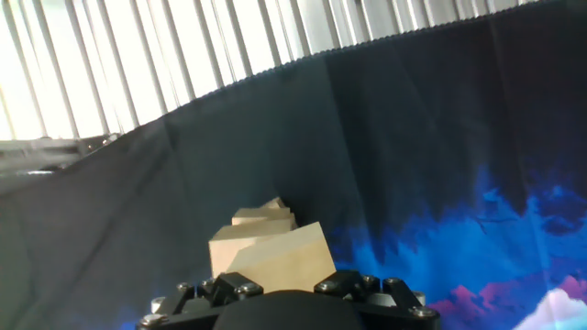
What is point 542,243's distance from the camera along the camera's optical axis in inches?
21.36

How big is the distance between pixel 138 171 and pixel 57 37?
0.203 m

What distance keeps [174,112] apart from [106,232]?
18.1cm

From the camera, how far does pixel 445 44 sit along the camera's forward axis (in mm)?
534

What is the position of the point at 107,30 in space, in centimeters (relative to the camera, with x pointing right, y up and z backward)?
(-24.4, 16.8, -53.8)

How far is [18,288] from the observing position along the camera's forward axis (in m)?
0.551

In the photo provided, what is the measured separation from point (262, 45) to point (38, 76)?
29.3 centimetres

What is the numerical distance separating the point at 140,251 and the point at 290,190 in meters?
0.213

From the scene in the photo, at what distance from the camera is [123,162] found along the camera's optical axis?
543mm

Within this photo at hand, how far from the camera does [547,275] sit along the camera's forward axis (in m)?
0.544

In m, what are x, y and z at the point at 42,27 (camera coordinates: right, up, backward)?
(-0.328, 0.173, -0.538)

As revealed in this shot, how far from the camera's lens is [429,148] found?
539 mm

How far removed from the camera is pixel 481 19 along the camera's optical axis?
1.749 feet

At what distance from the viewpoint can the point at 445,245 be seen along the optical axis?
54.2 cm
